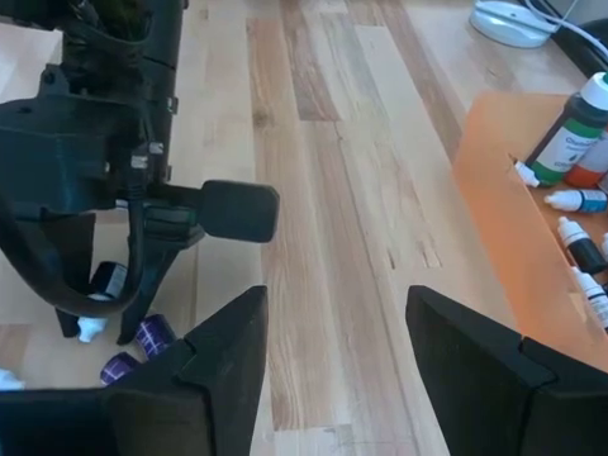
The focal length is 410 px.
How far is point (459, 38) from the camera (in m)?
0.513
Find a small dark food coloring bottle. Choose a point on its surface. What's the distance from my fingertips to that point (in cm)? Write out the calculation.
Where the fingertips would meet: at (338, 302), depth: about 10.9 cm
Small dark food coloring bottle: at (585, 253), depth: about 29.9 cm
Ahead = object depth - fingertip depth = 29.9 - 10.9 = 19.0 cm
Right of the fingertips: about 19.9 cm
Down from the fingertips: about -0.2 cm
Total distance = sqrt(ahead^2 + right^2 + down^2) = sqrt(19.0^2 + 19.9^2 + (-0.2)^2) = 27.5 cm
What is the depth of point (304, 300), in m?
0.272
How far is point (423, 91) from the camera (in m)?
0.433
